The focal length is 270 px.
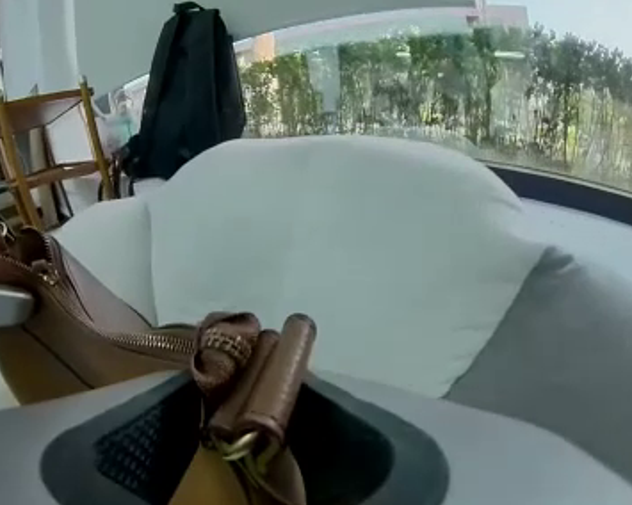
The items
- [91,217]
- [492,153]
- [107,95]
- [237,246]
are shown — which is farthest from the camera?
[107,95]

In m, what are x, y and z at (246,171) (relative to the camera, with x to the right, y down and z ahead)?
(-0.083, -0.100, 0.313)

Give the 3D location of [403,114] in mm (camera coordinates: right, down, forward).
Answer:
(254, -374, 704)

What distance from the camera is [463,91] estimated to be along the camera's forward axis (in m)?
0.620

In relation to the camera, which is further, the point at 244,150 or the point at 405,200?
the point at 244,150

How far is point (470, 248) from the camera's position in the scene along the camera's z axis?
0.217 metres

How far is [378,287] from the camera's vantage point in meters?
0.240

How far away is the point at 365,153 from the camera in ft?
0.887

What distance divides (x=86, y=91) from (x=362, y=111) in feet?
2.575

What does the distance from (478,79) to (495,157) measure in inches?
7.77

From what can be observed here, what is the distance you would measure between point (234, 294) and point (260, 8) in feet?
2.205

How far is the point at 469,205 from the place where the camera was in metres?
0.223

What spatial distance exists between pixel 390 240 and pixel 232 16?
71.7 cm

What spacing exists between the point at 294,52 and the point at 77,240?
0.744 metres

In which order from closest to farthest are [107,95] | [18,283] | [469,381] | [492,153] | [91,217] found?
[18,283] → [469,381] → [91,217] → [492,153] → [107,95]

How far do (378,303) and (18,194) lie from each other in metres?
0.870

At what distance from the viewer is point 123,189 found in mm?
660

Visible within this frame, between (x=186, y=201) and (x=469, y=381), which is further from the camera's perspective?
(x=186, y=201)

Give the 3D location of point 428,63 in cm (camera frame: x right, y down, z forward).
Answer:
(30.7, -46.8, 59.7)

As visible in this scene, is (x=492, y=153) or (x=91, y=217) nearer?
(x=91, y=217)

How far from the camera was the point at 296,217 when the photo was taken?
280mm

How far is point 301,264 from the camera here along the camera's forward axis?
27.0 centimetres

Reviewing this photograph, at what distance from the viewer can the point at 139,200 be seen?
0.359 meters
